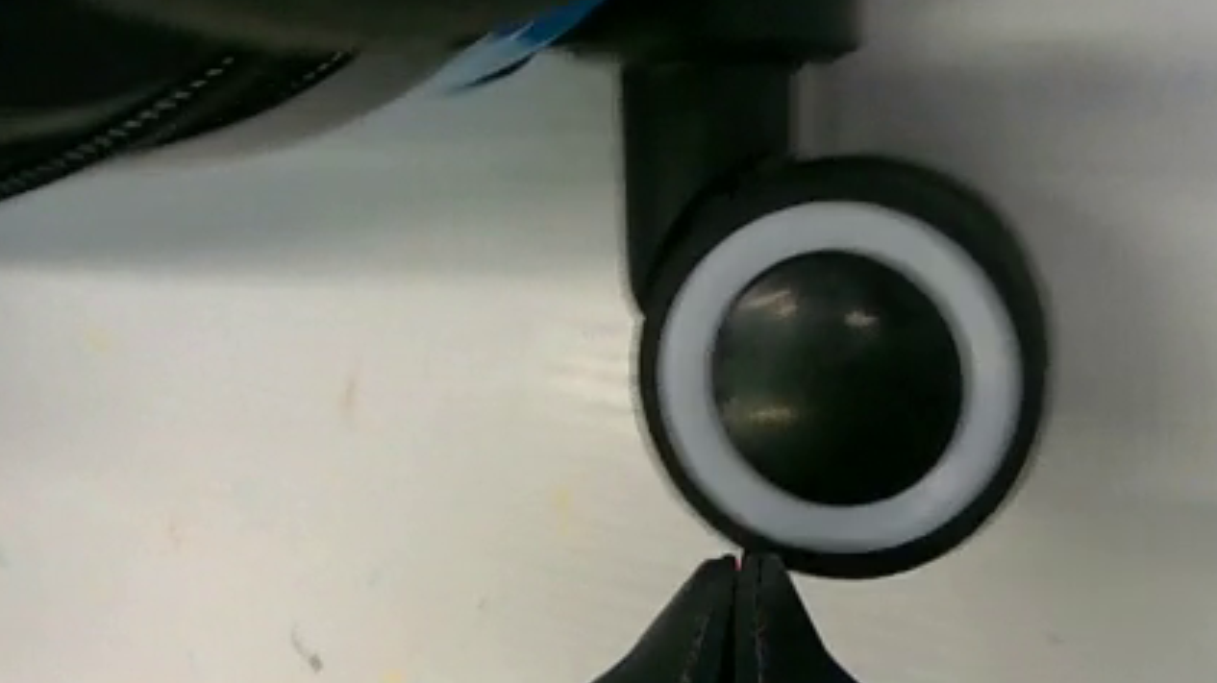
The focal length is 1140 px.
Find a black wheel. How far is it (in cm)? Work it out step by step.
Location: (843, 327)
Endpoints: (842, 159), (842, 577)
Size in pixels = 577 - 159 = 418 px
Real size ≈ 5.2 cm
Depth = focal length × real size / size in pixels = 1140 × 5.2 / 418 = 14.2 cm
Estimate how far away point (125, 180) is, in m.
0.248
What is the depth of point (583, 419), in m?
0.222
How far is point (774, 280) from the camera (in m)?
0.140
